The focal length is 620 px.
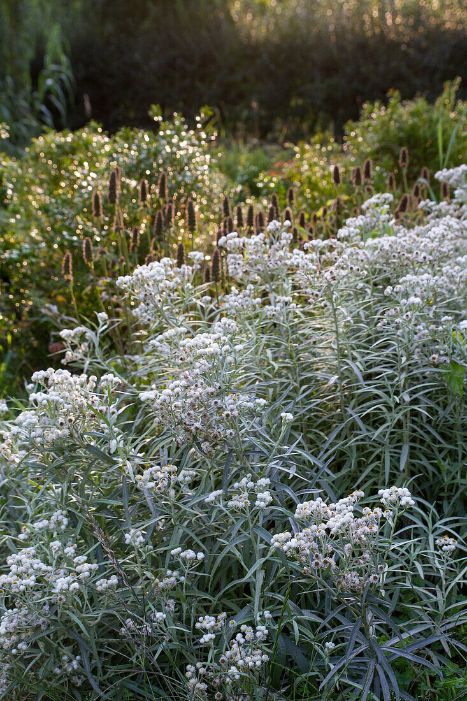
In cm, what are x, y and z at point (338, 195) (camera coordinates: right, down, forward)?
(88, -129, 521)

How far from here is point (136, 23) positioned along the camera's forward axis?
1584 cm

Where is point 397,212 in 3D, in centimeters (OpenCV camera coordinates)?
(128, -108, 488)

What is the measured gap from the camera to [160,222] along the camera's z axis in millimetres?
4113

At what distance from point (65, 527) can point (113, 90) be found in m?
13.6

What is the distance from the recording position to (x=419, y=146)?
718 centimetres

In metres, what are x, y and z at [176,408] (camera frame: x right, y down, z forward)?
(-0.22, 0.22, 2.36)

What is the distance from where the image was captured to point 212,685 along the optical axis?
2176 millimetres

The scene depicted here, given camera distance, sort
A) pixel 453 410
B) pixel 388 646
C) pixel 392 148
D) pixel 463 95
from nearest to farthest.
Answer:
pixel 388 646 → pixel 453 410 → pixel 392 148 → pixel 463 95

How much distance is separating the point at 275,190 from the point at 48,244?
7.72 feet

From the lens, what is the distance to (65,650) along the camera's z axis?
2.25 metres

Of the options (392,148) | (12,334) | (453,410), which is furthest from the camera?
(392,148)

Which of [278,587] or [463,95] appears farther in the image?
[463,95]

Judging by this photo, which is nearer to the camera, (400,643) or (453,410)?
(400,643)

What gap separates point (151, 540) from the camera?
2.52m

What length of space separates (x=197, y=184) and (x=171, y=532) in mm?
3944

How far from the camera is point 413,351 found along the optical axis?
3088 millimetres

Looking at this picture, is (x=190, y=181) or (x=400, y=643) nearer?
(x=400, y=643)

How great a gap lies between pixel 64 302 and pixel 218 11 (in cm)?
1327

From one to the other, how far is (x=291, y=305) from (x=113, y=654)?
1.70 meters

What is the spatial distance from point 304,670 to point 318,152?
6.89 metres

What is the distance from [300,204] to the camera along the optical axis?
644 cm

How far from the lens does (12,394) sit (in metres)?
4.52
